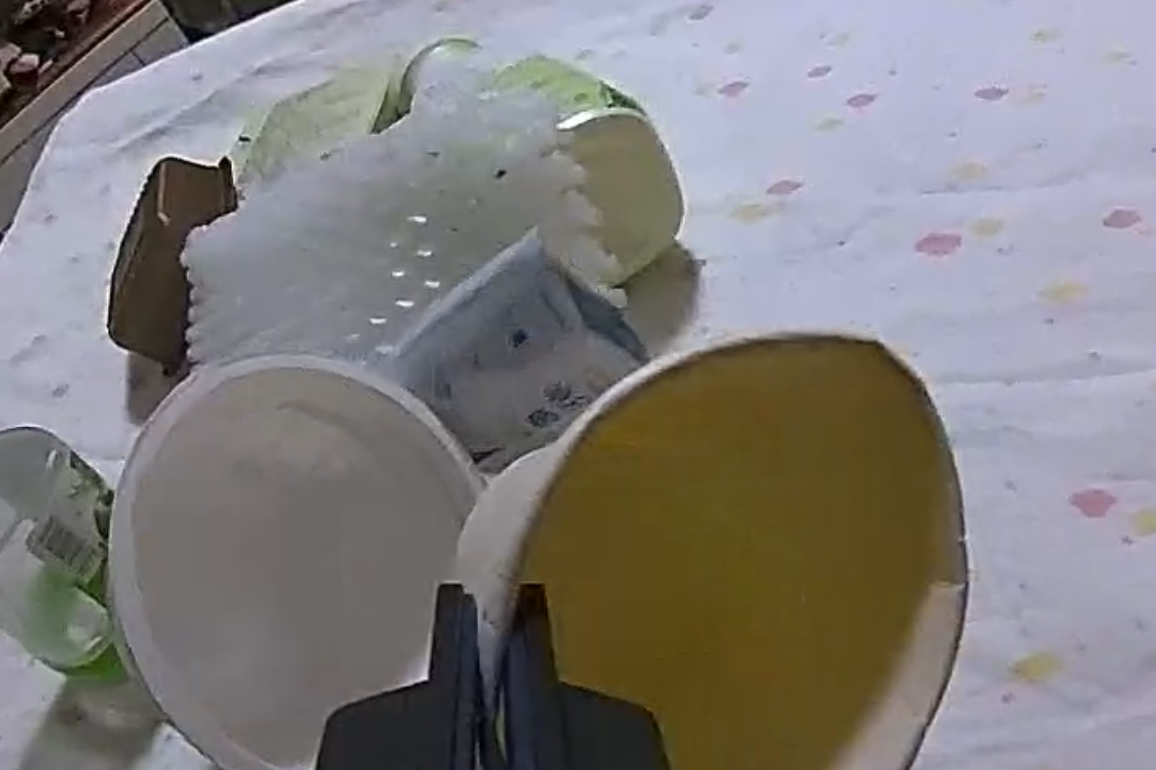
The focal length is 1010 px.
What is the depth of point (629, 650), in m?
0.14
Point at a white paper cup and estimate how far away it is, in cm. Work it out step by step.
Pixel: (288, 521)
Endpoints: (217, 763), (336, 363)
Apparent span = √((336 − 217)² + (763 − 363)²) = 417 px
Actual span ≈ 8.0 cm
Depth = focal length × actual span / apparent span = 1010 × 8.0 / 417 = 19.4 cm
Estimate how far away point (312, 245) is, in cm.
27.8
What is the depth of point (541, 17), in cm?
41.8
